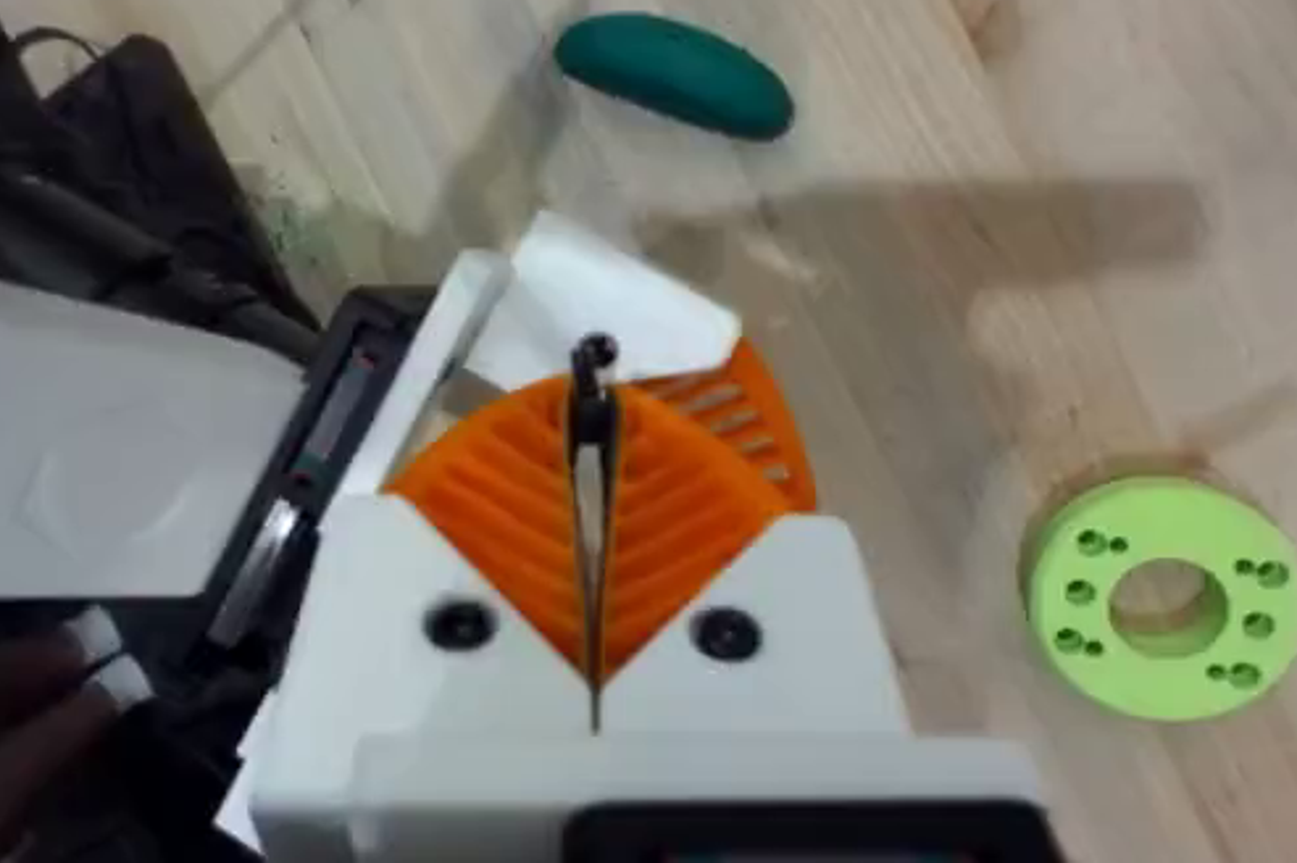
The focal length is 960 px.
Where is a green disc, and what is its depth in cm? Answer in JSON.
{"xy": [1174, 674], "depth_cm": 34.2}
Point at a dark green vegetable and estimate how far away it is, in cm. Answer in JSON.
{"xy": [648, 59], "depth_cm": 34.1}
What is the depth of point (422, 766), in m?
0.096
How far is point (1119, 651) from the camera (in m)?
0.344
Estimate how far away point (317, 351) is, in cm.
22.8
